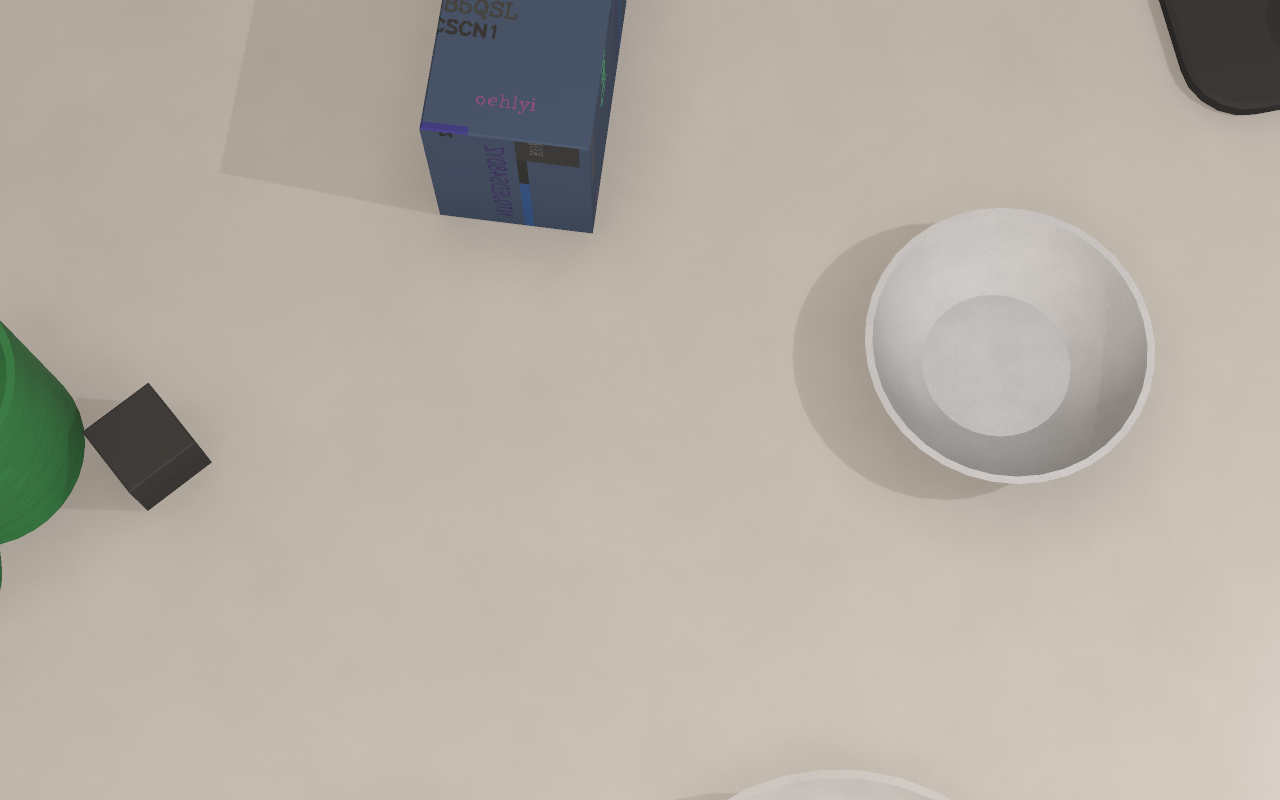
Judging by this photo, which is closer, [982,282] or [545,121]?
[545,121]

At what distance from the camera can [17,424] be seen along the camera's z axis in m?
0.70

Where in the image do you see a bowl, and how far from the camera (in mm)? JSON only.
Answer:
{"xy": [1010, 345], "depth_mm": 790}

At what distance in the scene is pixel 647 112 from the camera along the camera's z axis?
0.82 m

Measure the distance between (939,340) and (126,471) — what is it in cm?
33.0

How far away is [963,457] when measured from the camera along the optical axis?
0.76 m

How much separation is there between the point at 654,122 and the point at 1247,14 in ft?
0.85

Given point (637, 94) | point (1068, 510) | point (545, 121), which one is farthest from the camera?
point (637, 94)

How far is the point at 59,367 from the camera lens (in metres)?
0.79

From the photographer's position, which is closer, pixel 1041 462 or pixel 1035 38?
pixel 1041 462

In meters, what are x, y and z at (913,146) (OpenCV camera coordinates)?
(0.117, -0.108, 0.819)

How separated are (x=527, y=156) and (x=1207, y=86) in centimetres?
29.9

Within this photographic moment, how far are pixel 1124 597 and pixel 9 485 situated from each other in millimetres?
435

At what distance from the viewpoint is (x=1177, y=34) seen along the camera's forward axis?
0.83m

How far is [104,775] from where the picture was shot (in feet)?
2.43

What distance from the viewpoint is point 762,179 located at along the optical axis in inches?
32.06

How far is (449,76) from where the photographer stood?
73.1 centimetres

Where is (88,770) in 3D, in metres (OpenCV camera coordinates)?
(-0.214, 0.144, 0.742)
